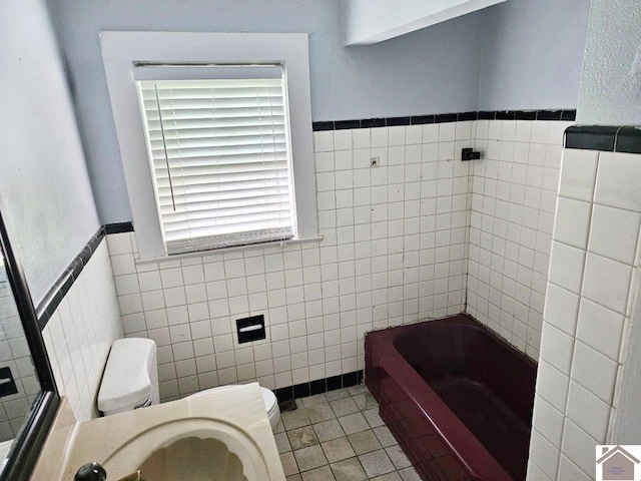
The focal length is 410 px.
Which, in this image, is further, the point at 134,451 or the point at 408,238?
the point at 408,238

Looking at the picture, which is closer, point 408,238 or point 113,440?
point 113,440

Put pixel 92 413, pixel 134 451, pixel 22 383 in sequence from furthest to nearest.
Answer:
pixel 92 413 → pixel 134 451 → pixel 22 383

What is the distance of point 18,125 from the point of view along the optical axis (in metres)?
1.22

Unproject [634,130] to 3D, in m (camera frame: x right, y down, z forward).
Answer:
(0.58, -0.20, 0.76)

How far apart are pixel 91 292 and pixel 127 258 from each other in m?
0.48

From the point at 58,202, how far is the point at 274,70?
46.4 inches

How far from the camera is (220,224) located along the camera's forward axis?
7.29 ft

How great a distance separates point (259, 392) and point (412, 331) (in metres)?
1.52

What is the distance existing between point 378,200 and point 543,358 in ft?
4.98

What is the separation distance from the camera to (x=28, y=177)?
1.22 meters

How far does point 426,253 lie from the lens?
8.63 feet

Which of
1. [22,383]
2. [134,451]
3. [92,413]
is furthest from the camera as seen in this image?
[92,413]

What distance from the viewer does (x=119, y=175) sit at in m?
2.03

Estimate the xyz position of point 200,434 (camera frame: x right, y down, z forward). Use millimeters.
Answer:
(-357, 577, 1228)

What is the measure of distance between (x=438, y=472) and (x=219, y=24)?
91.7 inches

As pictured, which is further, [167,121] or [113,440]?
[167,121]

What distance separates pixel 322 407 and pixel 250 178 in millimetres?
1472

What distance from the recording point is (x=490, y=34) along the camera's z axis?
2.34 metres

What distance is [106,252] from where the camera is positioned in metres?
2.05

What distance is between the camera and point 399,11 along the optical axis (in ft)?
5.31

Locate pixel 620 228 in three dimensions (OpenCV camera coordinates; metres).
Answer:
(0.58, -0.02, 0.79)

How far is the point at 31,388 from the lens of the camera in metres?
1.02
